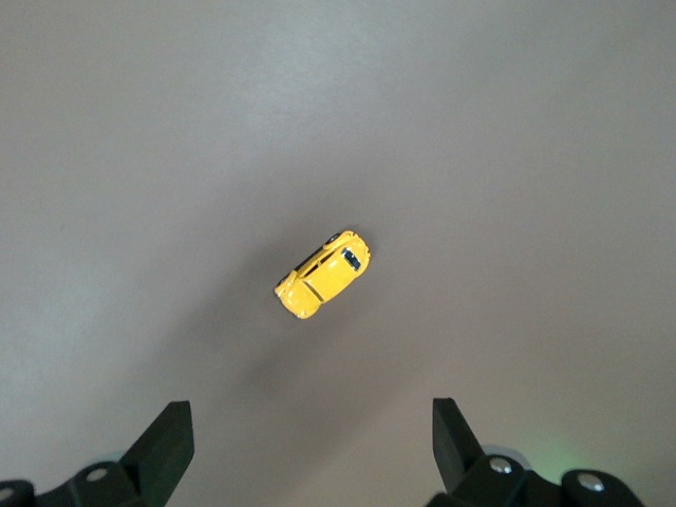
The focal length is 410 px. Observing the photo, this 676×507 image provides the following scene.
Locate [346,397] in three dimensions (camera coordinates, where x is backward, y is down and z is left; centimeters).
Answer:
(-49.1, 17.1, -0.8)

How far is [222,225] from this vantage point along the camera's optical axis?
1.374 ft

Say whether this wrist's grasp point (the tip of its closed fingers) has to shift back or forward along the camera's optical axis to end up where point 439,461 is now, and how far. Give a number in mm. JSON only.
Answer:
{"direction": "back", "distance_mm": 27}

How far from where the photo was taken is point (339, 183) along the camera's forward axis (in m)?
0.424

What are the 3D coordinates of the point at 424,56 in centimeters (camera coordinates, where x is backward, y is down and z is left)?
(-40.2, -19.7, -8.3)

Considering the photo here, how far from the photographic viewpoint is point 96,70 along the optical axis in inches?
14.46

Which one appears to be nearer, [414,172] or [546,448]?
[414,172]

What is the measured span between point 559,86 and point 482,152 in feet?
0.345

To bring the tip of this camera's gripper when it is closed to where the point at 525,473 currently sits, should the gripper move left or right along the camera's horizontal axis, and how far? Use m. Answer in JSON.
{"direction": "right", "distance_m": 0.058}

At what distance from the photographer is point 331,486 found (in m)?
0.521

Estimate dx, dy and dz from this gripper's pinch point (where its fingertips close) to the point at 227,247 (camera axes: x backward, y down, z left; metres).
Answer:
(-0.262, -0.068, 0.107)

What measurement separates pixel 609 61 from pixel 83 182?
0.549 metres

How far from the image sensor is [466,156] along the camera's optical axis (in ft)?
1.423

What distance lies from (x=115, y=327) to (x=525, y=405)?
504 millimetres

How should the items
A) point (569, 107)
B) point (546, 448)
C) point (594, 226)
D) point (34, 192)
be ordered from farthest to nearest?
point (546, 448)
point (594, 226)
point (569, 107)
point (34, 192)

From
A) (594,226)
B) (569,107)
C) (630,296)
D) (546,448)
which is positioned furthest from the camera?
(546,448)

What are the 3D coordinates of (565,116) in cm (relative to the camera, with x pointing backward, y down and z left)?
(-43.6, -14.9, -24.2)

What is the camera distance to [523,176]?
1.468 feet

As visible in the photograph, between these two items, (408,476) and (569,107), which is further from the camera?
(408,476)

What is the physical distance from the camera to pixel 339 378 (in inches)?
19.01

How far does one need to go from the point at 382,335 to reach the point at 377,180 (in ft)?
0.586

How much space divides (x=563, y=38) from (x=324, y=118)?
25.9 centimetres

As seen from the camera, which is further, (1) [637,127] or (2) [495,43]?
(1) [637,127]

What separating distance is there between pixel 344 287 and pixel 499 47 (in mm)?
295

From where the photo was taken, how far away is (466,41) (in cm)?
40.3

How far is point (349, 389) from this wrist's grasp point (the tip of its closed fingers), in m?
0.340

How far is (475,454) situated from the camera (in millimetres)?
114
